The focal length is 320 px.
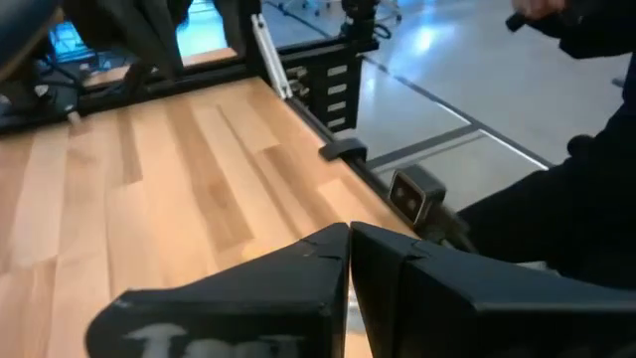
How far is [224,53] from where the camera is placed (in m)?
0.679

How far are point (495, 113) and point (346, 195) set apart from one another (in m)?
2.163

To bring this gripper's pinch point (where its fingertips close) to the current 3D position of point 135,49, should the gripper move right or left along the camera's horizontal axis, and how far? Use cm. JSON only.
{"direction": "left", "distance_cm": 11.9}

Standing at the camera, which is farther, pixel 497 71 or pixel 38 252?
pixel 497 71

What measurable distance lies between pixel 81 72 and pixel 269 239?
51.0 cm

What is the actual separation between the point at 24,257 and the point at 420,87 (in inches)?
98.62

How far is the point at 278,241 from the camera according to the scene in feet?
1.059

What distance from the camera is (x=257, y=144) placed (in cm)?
44.7

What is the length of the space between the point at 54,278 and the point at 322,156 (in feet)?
0.999

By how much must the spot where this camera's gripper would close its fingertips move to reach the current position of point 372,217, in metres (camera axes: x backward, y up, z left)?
(-0.234, -0.018, -0.045)

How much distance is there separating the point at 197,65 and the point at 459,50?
302.6cm

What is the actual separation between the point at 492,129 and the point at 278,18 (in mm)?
2649

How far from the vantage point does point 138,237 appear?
1.074ft

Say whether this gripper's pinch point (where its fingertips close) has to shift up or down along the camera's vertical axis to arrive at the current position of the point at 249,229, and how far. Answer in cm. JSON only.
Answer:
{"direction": "down", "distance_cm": 3.0}

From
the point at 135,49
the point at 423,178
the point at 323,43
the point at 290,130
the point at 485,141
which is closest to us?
the point at 135,49

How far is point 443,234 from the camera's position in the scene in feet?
0.992

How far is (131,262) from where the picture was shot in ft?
1.000

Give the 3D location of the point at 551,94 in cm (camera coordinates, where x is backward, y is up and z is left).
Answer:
(-233.9, 64.0, -169.6)

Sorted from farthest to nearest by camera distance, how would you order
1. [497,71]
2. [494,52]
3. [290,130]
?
[494,52], [497,71], [290,130]

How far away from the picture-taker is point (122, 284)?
28.7 centimetres

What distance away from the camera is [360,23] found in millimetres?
665

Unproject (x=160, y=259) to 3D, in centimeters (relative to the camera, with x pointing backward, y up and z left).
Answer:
(-30.8, -7.4, 15.3)

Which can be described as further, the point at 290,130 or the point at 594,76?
the point at 594,76

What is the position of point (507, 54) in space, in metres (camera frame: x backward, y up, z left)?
(-2.926, 1.173, -1.718)

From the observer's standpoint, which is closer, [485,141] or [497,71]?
[485,141]

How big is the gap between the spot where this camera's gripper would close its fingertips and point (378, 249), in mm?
31

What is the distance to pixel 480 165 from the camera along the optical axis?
5.713 feet
